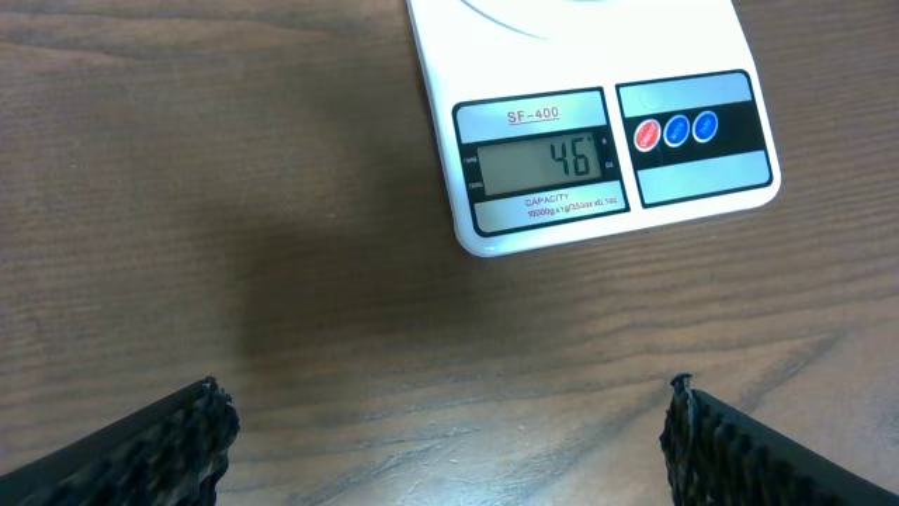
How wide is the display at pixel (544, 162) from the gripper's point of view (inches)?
Approximately 0.8 inches
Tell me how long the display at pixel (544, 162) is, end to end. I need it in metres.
Approximately 0.051 metres
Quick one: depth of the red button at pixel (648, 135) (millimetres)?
Approximately 197 millimetres
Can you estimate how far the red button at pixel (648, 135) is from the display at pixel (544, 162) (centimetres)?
Approximately 5.0 centimetres
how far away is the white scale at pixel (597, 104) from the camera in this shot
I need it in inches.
Approximately 7.7 inches
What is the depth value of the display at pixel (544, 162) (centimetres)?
Approximately 18.8 centimetres
